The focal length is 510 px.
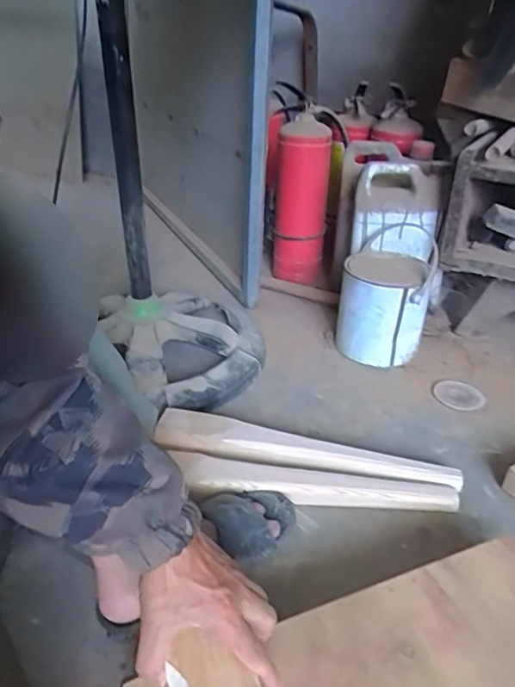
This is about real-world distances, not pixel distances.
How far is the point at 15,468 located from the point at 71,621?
0.314m

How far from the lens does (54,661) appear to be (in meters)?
0.543

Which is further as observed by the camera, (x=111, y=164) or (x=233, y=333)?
(x=111, y=164)

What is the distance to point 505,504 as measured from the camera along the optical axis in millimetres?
732

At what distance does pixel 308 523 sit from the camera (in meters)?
0.703

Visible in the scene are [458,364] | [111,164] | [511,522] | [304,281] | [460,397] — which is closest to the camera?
[511,522]

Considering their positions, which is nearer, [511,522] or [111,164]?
[511,522]

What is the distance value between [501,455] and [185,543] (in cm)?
59.6

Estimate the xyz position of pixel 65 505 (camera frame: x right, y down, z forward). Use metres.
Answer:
(-0.141, 0.119, 0.374)

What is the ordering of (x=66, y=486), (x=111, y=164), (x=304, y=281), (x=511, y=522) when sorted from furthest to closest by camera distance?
1. (x=111, y=164)
2. (x=304, y=281)
3. (x=511, y=522)
4. (x=66, y=486)

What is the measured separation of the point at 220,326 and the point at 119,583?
0.563m

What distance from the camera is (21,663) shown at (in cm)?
53.9

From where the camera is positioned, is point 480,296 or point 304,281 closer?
point 480,296

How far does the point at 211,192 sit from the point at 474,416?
881mm

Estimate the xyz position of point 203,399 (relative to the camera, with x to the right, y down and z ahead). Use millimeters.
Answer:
(-93, 96, 884)

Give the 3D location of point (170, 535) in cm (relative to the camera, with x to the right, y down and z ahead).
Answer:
(-6.9, 15.3, 40.7)

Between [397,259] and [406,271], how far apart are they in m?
0.047

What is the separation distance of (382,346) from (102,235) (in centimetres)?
149.0

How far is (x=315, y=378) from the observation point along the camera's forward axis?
3.230 ft

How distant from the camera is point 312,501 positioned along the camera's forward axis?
71.1 centimetres

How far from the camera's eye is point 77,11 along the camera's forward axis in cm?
172.5

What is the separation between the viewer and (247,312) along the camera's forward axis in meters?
1.170

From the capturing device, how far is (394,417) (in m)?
0.892
